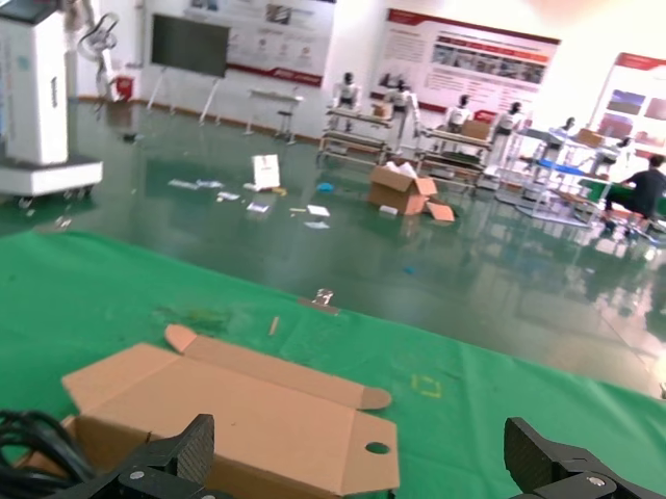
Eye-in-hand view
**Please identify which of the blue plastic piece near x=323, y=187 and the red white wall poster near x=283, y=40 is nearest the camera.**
The blue plastic piece

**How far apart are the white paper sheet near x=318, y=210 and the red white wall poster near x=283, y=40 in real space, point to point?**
143.4 in

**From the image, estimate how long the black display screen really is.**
45.7 in

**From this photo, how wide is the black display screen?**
27.2 in

